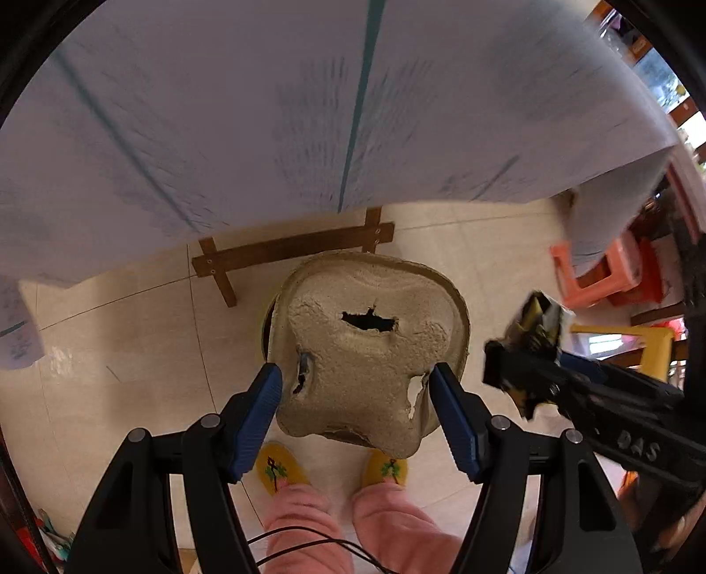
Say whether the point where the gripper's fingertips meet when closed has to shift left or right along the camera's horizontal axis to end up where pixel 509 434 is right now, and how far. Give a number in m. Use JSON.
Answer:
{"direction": "right", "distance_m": 0.046}

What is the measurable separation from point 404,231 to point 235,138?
682 millimetres

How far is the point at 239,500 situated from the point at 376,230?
2.406 ft

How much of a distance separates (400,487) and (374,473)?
73 mm

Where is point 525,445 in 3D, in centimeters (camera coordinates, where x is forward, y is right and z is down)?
(5.7, 4.9, 4.1)

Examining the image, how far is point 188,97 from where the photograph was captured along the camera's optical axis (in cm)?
5.4

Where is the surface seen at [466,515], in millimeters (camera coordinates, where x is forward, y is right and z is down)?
(582, 351, 661)

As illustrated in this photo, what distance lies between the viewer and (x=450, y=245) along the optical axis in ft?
2.429

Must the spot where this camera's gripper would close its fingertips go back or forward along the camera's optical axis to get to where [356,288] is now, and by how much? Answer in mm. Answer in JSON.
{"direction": "back", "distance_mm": 26}

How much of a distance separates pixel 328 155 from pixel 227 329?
23.12 inches

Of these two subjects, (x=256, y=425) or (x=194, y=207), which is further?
(x=194, y=207)

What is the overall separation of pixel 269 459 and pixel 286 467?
42 millimetres

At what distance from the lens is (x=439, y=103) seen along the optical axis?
0.268ft

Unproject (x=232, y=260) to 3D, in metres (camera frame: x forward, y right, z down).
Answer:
(0.486, -0.231, -0.075)

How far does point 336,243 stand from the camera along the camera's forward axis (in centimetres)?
52.4

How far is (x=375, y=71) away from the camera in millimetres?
64

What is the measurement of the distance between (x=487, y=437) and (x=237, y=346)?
619mm

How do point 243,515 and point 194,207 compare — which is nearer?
point 194,207

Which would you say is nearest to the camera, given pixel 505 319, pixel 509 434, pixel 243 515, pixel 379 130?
pixel 509 434

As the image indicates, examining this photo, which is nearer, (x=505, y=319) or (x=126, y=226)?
(x=126, y=226)

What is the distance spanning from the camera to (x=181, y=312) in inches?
23.05

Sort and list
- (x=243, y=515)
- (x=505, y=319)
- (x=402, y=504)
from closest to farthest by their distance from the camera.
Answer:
(x=402, y=504)
(x=243, y=515)
(x=505, y=319)

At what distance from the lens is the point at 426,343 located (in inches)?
4.04

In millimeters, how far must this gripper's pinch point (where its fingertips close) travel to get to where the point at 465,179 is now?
130

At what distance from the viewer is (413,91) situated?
7.5 cm

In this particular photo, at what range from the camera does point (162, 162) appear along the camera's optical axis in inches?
2.93

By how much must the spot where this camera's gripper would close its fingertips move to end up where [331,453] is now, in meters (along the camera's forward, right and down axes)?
(0.446, -0.049, 0.333)
